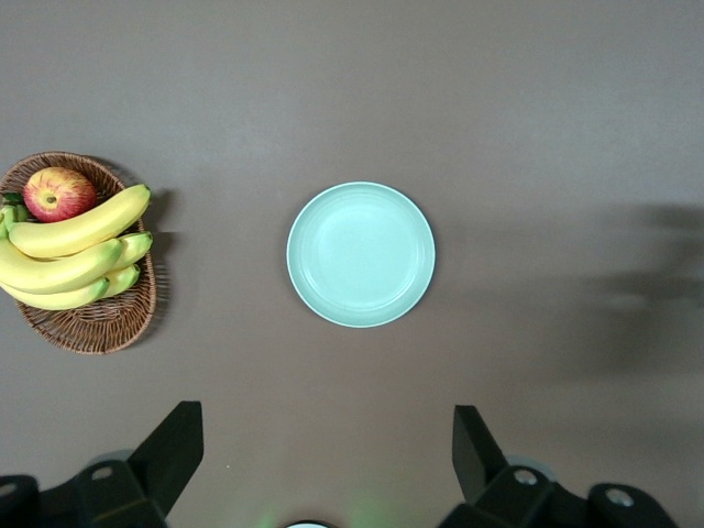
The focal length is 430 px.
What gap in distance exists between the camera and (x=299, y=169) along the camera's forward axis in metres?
0.576

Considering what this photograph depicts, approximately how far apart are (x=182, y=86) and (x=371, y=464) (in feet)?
2.009

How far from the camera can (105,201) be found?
1.891ft

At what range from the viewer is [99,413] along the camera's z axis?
658 millimetres

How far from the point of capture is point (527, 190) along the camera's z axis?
1.889 feet

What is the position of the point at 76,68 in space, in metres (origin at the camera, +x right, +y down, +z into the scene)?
(-0.366, -0.262, 0.554)

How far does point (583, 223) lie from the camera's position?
0.583 m

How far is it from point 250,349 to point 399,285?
24.0cm

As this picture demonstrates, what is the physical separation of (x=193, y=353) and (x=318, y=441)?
234 mm

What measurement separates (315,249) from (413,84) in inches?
9.94

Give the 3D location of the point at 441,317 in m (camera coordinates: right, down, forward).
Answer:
(0.124, 0.070, 0.614)

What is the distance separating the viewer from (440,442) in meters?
0.656

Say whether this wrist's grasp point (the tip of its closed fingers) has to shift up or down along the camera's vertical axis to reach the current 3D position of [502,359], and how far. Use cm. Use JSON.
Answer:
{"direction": "down", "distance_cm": 7.1}

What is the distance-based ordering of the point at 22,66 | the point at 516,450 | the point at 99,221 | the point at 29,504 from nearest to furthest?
the point at 29,504 → the point at 99,221 → the point at 22,66 → the point at 516,450

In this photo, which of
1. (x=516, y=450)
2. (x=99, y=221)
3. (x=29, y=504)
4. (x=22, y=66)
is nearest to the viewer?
(x=29, y=504)

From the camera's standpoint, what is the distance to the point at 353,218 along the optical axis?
1.914ft

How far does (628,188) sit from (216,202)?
563mm

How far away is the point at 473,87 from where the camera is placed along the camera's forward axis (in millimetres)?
550

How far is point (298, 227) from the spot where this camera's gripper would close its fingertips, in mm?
431

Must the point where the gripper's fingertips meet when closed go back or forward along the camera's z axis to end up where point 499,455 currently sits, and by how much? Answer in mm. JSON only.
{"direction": "back", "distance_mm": 47}

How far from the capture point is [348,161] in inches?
22.52

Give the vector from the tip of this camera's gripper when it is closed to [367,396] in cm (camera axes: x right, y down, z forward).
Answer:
(2.9, 13.0, 47.8)

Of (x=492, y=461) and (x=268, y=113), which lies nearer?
(x=492, y=461)

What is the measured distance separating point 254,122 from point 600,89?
17.83 inches

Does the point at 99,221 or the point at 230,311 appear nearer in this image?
the point at 99,221

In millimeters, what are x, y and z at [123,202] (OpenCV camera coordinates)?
(-287, -81, 524)
